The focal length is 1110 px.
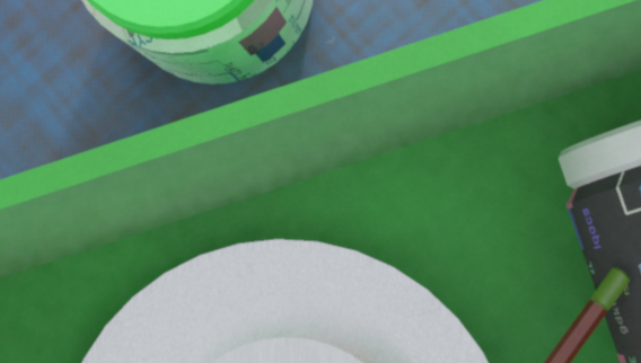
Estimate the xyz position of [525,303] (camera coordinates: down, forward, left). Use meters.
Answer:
(0.050, 0.453, -0.084)

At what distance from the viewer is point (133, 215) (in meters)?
0.41

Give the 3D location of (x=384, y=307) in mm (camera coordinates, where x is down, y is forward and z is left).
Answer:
(50, 446, -26)

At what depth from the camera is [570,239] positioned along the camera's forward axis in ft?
1.49

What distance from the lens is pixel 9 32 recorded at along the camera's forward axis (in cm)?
48.9

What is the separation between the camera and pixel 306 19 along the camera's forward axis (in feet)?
1.53

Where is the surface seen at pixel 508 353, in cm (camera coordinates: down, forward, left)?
(7.0, 45.3, -7.7)

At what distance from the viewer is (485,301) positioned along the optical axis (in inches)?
17.92

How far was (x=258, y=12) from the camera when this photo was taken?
1.306 feet

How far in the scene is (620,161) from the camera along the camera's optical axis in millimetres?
393

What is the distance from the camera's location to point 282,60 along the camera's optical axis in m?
0.47

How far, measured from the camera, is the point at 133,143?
11.97 inches

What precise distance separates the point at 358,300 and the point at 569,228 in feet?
0.30
